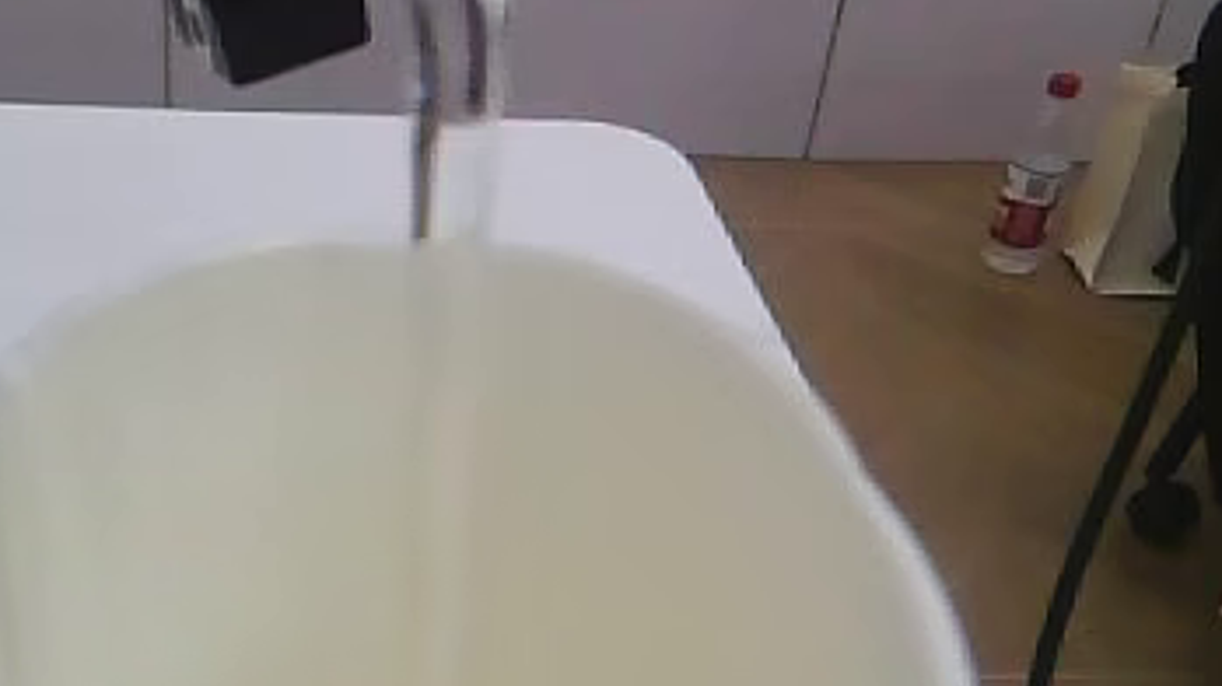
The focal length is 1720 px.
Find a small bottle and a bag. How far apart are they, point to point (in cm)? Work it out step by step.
Small bottle: at (1038, 173), depth: about 216.7 cm
Bag: at (1122, 208), depth: about 212.0 cm
Gap in the image plane: about 9.9 cm
Depth gap = 216.7 - 212.0 = 4.7 cm
Total distance = sqrt(gap in the image plane^2 + depth gap^2) = sqrt(9.9^2 + 4.7^2) = 11.0 cm
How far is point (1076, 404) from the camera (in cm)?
186.6
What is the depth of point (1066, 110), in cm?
219.6
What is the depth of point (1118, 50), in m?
2.29
